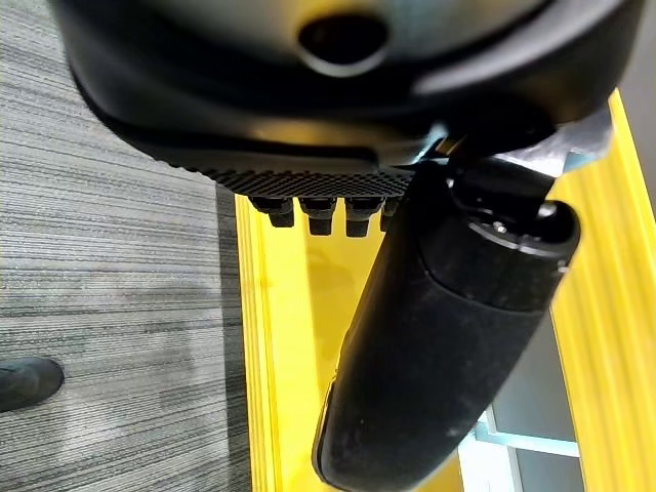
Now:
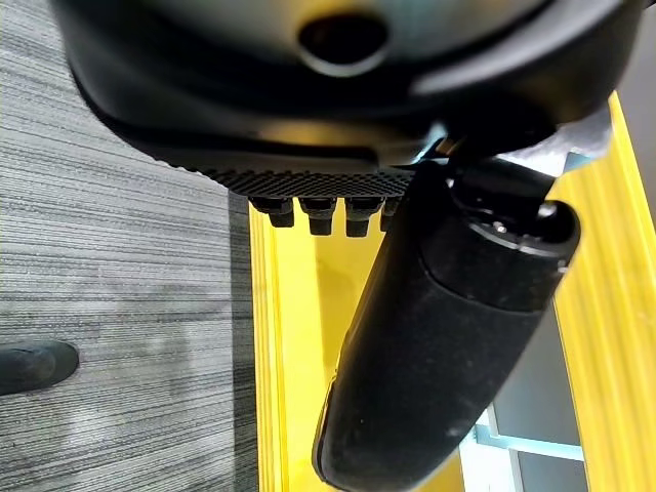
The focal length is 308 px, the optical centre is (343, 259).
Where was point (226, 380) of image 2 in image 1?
[218, 390]
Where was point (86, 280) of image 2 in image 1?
[69, 292]
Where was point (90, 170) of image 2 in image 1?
[70, 177]
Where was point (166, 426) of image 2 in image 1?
[157, 440]
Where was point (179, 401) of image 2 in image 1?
[170, 413]
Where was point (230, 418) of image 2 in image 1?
[223, 428]
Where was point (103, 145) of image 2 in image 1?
[82, 150]
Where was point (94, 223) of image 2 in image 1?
[76, 233]
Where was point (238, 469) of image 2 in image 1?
[233, 480]
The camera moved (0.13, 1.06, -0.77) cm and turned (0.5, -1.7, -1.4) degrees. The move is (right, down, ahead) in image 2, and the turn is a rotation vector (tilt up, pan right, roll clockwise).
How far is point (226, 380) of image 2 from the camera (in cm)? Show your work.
In image 1: (218, 390)
Lens distortion: small
With the camera's turn undone = (218, 390) rotated by (-0.5, 1.7, 1.4) degrees = (225, 389)
Disparity in y = 389 - 380 = 9 px, too small to triangulate
Depth ≈ 55.3 cm
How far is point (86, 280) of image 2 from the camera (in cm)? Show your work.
In image 1: (69, 292)
Lens distortion: small
With the camera's turn undone = (69, 292) rotated by (-0.5, 1.7, 1.4) degrees = (84, 287)
Disparity in y = 287 - 280 = 7 px, too small to triangulate
Depth ≈ 46.0 cm
